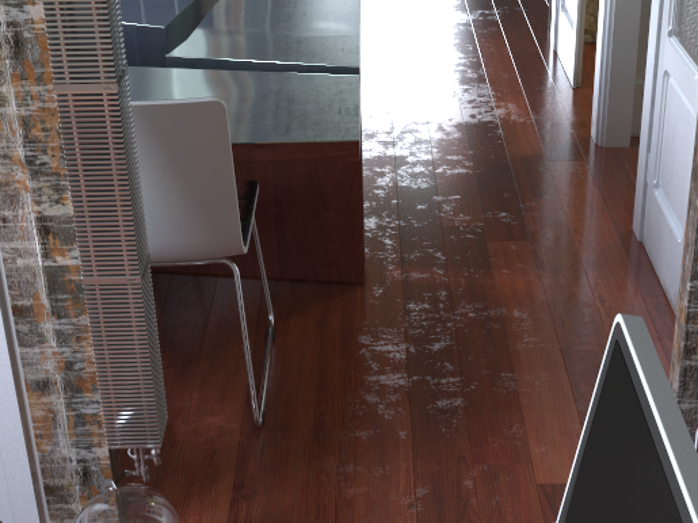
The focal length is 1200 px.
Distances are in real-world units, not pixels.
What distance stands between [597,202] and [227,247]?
5.75ft

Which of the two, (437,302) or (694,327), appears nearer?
(694,327)

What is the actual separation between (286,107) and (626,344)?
2.19 m

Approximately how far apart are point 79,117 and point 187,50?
152 centimetres

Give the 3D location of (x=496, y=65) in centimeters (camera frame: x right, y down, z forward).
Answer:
(68, -90, 544)

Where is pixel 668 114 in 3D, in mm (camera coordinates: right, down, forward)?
(954, -438, 3525)

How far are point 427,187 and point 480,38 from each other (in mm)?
1740

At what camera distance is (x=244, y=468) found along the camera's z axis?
9.63 ft

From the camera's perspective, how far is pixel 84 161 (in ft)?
7.31

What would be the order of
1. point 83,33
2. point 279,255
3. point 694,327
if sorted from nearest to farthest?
point 83,33, point 694,327, point 279,255

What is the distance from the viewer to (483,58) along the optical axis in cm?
553

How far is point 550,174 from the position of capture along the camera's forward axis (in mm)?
4383

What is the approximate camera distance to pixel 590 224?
401cm

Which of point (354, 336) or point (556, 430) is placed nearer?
point (556, 430)

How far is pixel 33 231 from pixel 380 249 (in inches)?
67.9

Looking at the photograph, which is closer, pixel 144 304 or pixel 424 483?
pixel 144 304

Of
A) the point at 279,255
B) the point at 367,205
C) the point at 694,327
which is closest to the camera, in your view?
the point at 694,327

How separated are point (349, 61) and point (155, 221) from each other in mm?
1017

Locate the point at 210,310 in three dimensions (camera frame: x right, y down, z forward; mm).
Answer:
(-409, 146, 3595)

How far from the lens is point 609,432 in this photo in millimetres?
1160

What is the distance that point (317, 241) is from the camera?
144 inches

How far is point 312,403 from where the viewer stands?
3.16 meters

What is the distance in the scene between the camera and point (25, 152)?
2.25m
